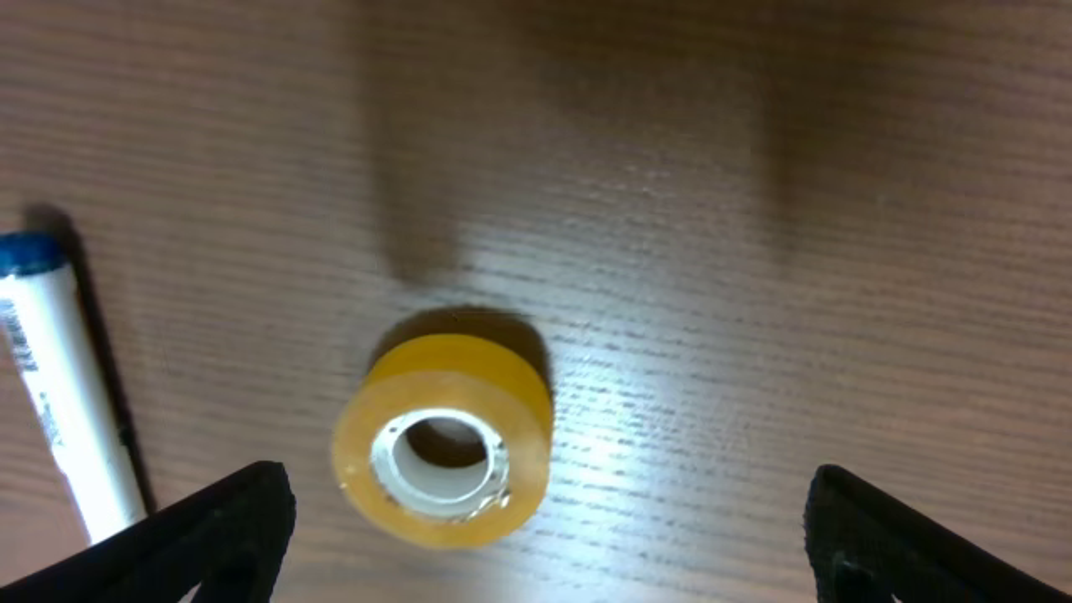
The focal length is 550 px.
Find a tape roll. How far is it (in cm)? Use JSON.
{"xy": [448, 377], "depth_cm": 12.4}
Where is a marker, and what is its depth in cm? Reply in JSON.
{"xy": [57, 365], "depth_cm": 13.4}
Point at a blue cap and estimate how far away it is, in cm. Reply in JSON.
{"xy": [30, 253], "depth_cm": 12.5}
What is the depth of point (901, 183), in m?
0.12
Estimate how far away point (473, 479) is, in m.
0.14
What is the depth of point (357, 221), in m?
0.13
